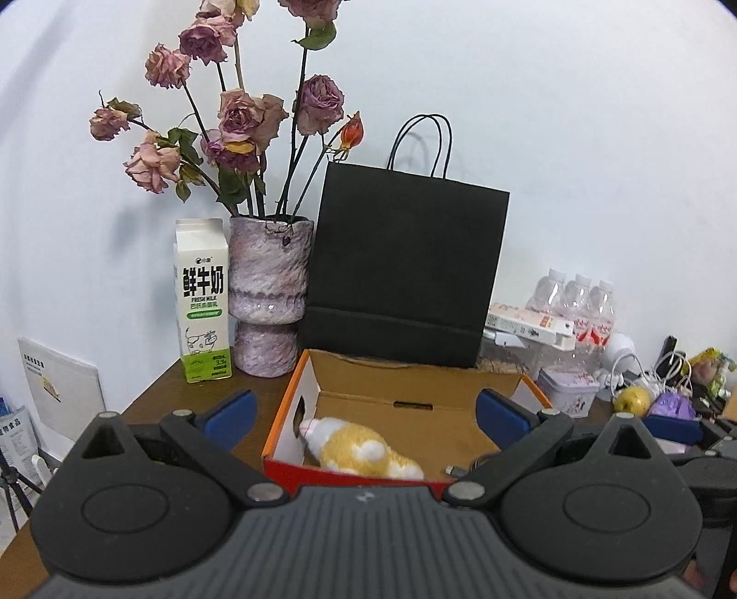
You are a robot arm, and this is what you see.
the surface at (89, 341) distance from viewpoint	640 mm
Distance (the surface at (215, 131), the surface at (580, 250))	656 mm
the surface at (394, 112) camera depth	498 mm
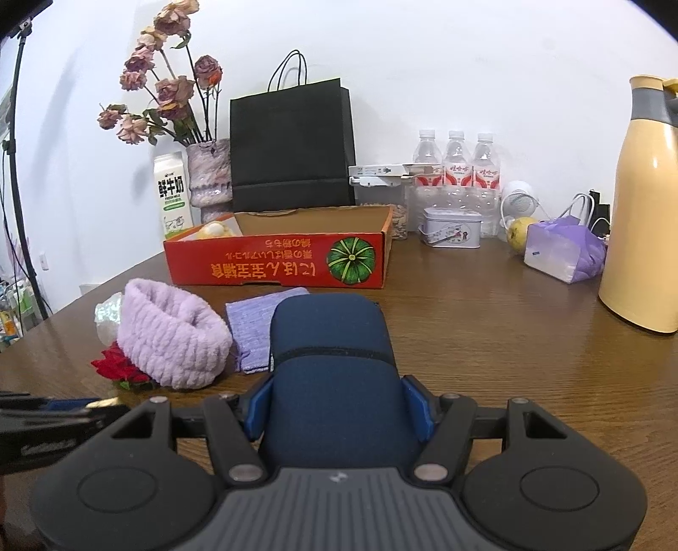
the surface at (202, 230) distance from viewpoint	416 mm
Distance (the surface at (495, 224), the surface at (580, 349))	435 mm
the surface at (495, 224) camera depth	599 mm
